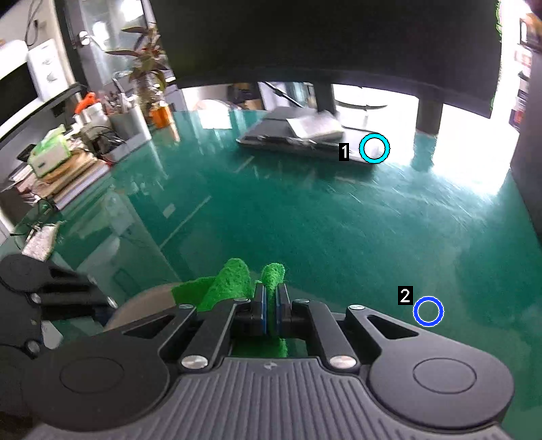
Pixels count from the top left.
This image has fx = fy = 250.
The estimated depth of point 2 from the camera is 18 cm.
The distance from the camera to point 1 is 34 cm.
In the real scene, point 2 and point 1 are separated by 25 cm, point to point.
